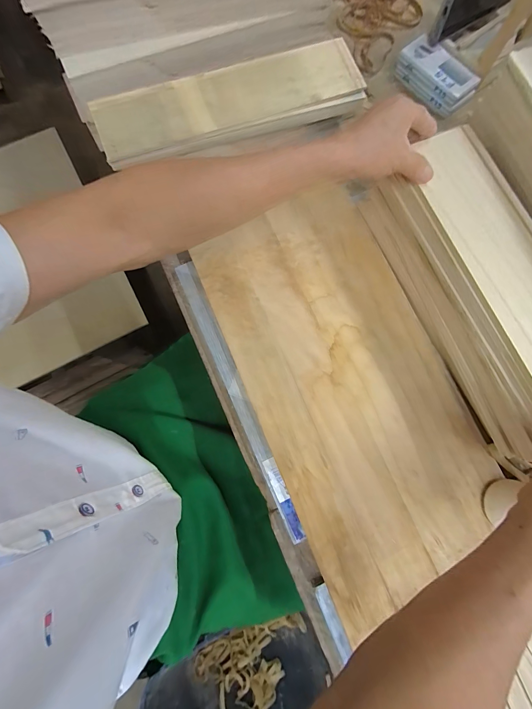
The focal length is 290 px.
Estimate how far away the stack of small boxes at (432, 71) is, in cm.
47.5
